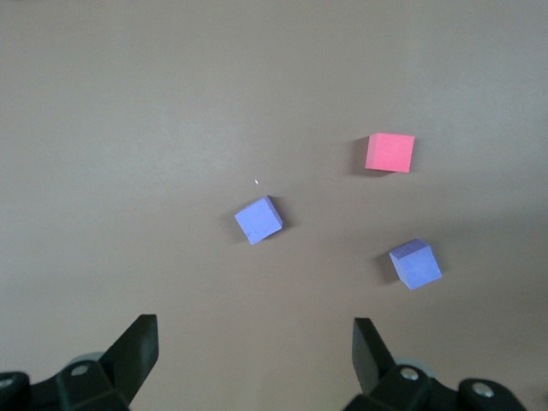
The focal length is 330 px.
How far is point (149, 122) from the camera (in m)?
0.614
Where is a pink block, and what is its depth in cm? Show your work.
Location: (389, 150)
Endpoints: (368, 149), (411, 154)
Size in the image = √((411 - 368)² + (154 - 149)²) = 43 px
Actual size ≈ 6.8 cm
Depth = focal length × actual size / size in the image = 330 × 6.8 / 43 = 52.2 cm
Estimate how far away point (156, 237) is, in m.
0.641
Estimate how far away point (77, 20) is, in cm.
59.7
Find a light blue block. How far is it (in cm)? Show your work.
Location: (259, 220)
Endpoints: (243, 229), (276, 210)
Size in the image = √((276 - 243)² + (229 - 210)²) = 38 px
Actual size ≈ 6.7 cm
Depth = focal length × actual size / size in the image = 330 × 6.7 / 38 = 58.2 cm
